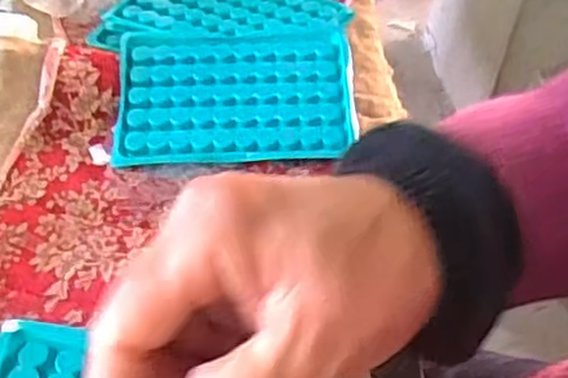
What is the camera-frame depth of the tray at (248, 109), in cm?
41.2
